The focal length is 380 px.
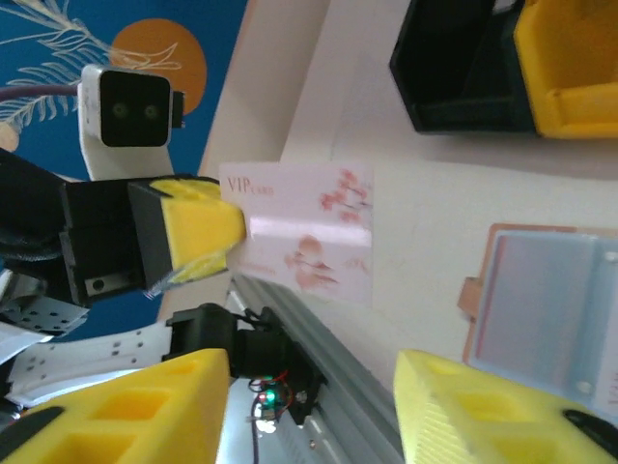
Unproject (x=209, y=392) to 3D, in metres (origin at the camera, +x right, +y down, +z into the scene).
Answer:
(-0.020, 0.034, 0.079)

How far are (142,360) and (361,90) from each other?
428 millimetres

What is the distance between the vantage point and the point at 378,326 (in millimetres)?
367

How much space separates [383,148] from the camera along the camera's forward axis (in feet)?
1.405

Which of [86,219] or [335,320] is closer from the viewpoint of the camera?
[86,219]

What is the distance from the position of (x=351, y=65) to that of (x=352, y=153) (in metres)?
0.152

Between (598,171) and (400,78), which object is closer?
(598,171)

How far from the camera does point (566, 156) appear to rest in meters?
0.246

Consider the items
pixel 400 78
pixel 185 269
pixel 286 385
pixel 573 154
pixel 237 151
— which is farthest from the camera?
pixel 237 151

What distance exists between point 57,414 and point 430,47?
13.67 inches

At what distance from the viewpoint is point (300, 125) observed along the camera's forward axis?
0.665 m

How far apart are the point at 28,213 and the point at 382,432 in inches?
12.54

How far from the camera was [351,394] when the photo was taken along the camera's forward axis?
1.243 ft

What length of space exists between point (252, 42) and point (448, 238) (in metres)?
0.568

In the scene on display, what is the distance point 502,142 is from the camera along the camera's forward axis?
0.291 metres

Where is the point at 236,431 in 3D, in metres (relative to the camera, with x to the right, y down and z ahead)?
(-0.112, 0.314, 0.594)

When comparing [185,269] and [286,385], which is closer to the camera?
[185,269]

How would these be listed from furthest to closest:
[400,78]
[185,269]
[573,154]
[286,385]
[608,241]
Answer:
[286,385] > [400,78] > [573,154] > [608,241] > [185,269]

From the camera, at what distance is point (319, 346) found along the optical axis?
1.469ft

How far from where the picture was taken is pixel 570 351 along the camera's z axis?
20.9cm

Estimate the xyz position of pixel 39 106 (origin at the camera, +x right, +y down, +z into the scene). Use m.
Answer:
(-0.420, -0.196, 0.588)

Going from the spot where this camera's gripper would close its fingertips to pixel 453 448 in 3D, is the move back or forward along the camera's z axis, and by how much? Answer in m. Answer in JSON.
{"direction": "back", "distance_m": 0.035}

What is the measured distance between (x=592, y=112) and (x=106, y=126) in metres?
0.261

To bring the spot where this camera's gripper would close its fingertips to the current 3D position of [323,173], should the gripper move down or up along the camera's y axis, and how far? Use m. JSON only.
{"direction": "up", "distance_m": 0.055}

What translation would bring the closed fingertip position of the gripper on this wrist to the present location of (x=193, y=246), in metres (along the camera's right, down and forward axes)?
(-0.054, -0.027, 0.081)

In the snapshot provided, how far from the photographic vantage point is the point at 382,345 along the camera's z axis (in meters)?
0.355

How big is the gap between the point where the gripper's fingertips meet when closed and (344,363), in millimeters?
325
